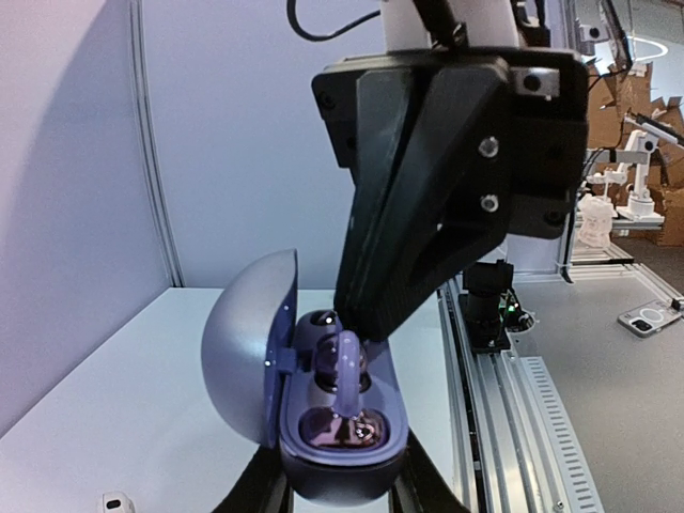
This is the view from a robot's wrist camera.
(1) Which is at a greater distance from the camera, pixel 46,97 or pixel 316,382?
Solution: Pixel 46,97.
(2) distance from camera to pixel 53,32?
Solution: 0.485 metres.
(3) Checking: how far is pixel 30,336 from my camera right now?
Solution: 0.487 metres.
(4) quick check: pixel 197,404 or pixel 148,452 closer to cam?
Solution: Pixel 148,452.
